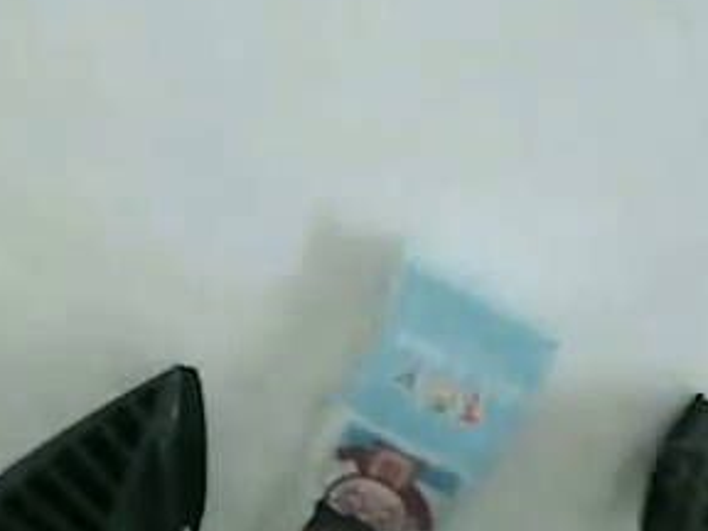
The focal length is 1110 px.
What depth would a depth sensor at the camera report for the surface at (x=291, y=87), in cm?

Approximately 12.5 cm

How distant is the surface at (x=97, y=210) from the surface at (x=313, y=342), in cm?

Approximately 2.9 cm

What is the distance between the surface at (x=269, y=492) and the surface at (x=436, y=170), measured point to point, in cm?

Approximately 4.3 cm

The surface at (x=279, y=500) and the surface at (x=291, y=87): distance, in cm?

Approximately 4.9 cm

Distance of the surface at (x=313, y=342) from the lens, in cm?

Approximately 12.8 cm

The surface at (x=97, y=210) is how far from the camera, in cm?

Approximately 12.7 cm

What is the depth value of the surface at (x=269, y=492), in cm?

Approximately 13.1 cm

